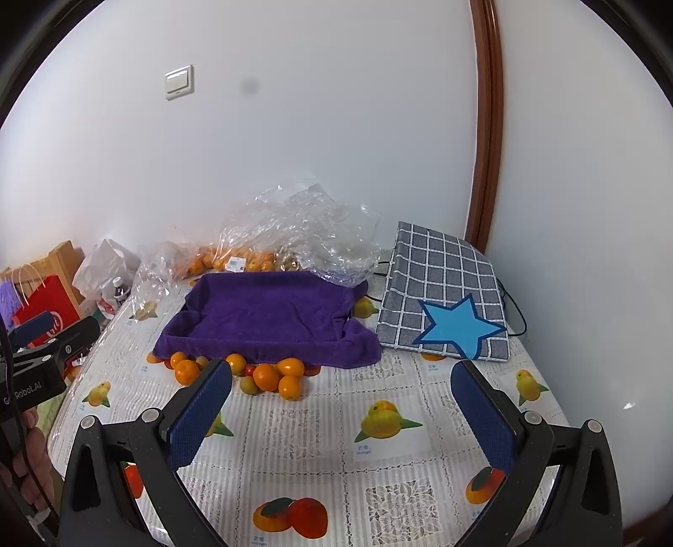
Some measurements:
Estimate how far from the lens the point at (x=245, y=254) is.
0.607 m
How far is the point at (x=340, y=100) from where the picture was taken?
0.505 m
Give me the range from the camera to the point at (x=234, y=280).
0.536 m
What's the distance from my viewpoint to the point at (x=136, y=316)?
0.444 m
